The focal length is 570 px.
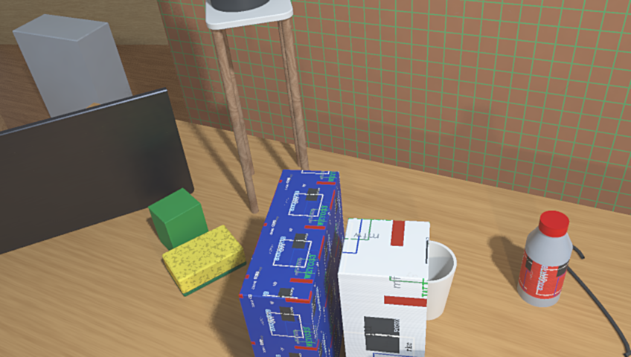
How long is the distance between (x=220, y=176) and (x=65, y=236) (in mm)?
251

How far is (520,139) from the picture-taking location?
1.09 m

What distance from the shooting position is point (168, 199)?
31.12 inches

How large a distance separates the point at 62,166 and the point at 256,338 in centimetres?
41.8

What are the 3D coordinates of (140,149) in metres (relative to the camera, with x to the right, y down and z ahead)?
(-0.247, -0.040, 0.804)

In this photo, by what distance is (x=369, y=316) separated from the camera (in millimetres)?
513

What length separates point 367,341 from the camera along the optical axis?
536mm

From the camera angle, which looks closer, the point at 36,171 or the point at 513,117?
the point at 36,171

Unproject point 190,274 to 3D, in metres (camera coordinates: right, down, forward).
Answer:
(-0.159, 0.123, 0.728)

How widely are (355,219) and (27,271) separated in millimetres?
527

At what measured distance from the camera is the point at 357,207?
84.5cm

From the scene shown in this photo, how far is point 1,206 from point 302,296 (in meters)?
0.52

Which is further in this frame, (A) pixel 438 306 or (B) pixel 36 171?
(B) pixel 36 171

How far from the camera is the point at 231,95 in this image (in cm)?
73.0

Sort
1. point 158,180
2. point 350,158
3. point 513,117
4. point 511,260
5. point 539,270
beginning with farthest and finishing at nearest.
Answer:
point 513,117 → point 350,158 → point 158,180 → point 511,260 → point 539,270

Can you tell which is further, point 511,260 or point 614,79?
point 614,79

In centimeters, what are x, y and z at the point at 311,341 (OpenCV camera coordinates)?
(-0.4, 14.3, 50.2)

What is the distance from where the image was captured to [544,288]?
65.8 centimetres

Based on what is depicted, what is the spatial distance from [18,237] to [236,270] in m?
0.33

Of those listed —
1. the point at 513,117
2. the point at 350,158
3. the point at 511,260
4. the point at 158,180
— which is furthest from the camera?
the point at 513,117

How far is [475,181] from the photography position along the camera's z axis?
120.0 cm

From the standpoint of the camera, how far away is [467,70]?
1055 millimetres

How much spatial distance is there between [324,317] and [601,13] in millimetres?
686
